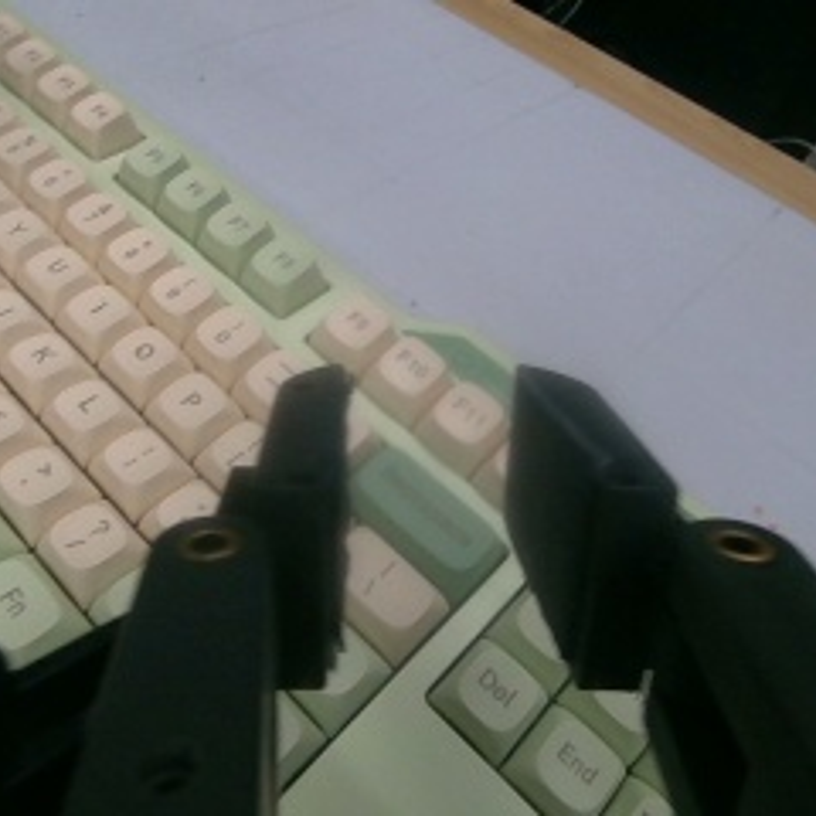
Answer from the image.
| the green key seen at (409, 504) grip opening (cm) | 1.7 |
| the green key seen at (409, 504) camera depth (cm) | 16.4 |
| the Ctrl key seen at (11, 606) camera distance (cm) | 14.0 |
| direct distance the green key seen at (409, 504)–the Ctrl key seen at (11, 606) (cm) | 8.2 |
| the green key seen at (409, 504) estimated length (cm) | 3.5 |
